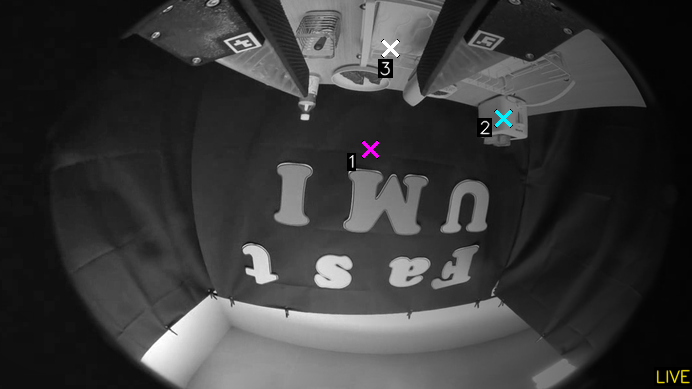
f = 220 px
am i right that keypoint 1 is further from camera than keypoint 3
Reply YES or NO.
YES.

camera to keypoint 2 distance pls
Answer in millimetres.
511 mm.

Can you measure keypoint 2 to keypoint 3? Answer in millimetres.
440 mm.

